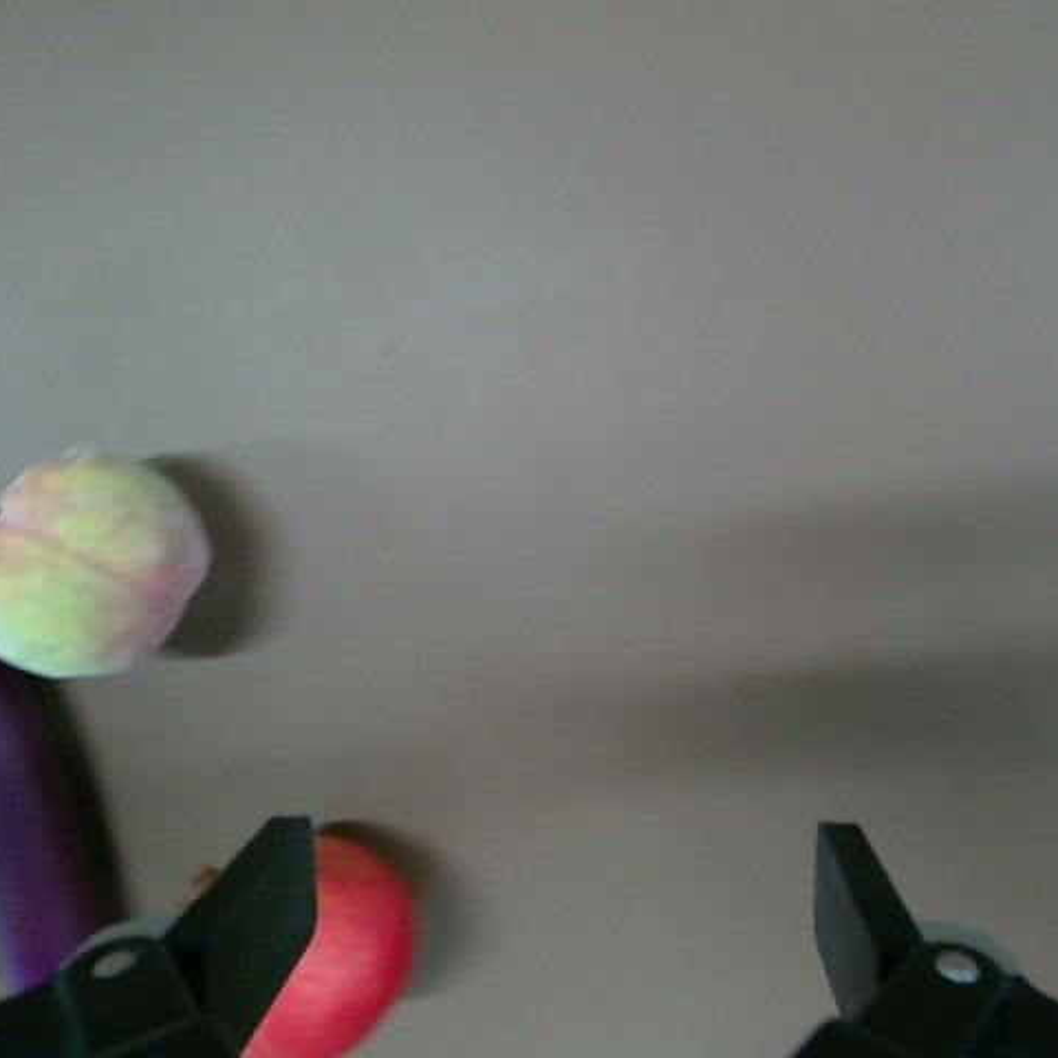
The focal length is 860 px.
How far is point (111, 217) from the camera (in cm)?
31.8
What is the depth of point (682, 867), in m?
0.330
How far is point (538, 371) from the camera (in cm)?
31.1
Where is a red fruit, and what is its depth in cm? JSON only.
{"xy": [347, 979], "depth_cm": 28.5}
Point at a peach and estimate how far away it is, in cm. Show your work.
Position in the image: (78, 578)
Edge pixels: (3, 495), (159, 644)
Size in the image = sqrt((159 - 3)^2 + (644 - 495)^2) = 216 px
Real size: about 6.7 cm
Depth = focal length * real size / size in the image = 860 * 6.7 / 216 = 26.7 cm
